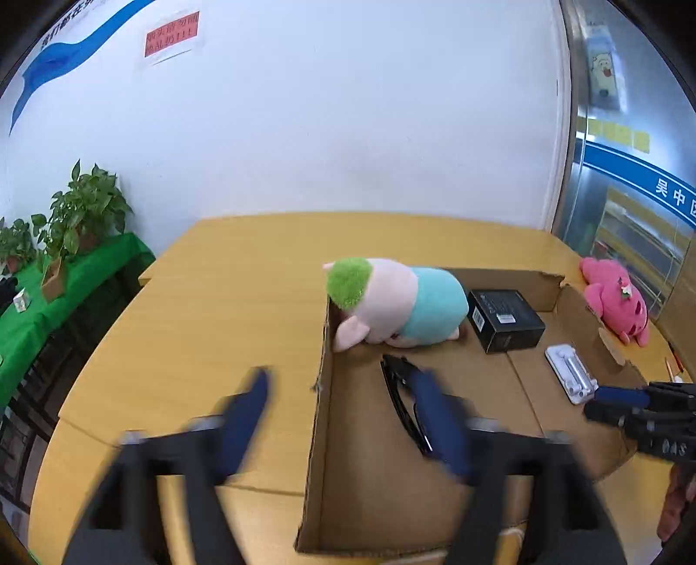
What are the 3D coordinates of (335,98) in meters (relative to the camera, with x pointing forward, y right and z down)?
(0.620, -0.026, -0.593)

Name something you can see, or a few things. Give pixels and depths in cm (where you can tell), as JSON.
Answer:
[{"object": "pink plush toy", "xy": [616, 300]}, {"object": "yellow table", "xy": [225, 313], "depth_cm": 41.0}]

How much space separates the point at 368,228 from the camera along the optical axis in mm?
715

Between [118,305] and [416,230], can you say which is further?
[118,305]

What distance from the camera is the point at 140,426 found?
0.226 metres

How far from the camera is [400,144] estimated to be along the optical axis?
2.324 feet

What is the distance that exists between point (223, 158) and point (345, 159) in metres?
0.395

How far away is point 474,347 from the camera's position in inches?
13.70

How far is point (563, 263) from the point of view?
2.024 feet

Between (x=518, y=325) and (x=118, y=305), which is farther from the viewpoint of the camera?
(x=118, y=305)

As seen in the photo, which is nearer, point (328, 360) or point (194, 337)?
point (328, 360)

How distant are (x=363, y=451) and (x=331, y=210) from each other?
75.1 cm

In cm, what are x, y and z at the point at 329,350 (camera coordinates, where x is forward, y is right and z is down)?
(27.4, -1.6, 5.3)

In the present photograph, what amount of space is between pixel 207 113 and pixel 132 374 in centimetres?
78.3

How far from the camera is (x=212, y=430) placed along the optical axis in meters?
0.070

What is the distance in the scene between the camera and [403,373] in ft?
0.937

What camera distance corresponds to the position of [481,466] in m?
0.060

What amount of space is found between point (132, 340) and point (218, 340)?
0.173 m
